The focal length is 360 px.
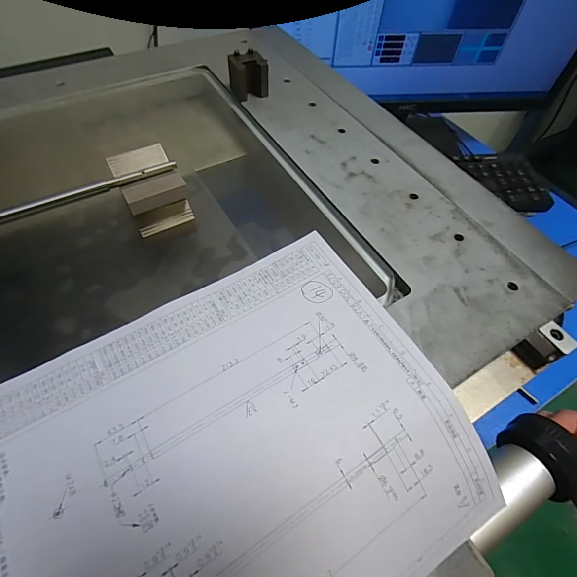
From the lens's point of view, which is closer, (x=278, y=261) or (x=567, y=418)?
(x=278, y=261)

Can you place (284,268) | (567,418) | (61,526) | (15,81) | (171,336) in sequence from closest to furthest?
(61,526), (171,336), (284,268), (567,418), (15,81)

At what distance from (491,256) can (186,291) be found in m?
0.213

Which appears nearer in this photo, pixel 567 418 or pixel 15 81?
pixel 567 418

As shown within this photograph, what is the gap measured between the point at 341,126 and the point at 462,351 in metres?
0.230

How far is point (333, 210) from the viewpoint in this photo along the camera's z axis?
0.277m

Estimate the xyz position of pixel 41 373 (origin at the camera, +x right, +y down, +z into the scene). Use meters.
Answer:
(-0.135, 0.047, 0.196)

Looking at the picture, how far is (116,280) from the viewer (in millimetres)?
232

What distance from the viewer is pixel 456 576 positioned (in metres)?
0.189

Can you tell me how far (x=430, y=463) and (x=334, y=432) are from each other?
0.055m

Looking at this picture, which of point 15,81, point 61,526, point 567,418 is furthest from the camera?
point 15,81

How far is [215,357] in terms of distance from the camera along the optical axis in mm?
205

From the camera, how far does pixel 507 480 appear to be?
0.223 metres

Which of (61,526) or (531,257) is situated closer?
(61,526)

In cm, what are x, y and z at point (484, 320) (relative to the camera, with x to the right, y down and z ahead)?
(12.4, 2.0, 22.6)

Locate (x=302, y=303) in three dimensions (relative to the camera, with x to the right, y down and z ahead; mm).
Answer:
(9, 10, 227)

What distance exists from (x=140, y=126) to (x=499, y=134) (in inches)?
54.57

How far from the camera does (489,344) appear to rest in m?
0.217

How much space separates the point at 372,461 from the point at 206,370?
100 mm

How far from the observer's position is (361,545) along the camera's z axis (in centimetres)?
17.3

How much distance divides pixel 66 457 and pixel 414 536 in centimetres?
17.9

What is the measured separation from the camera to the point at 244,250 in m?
0.249

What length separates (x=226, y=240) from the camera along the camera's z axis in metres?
0.253
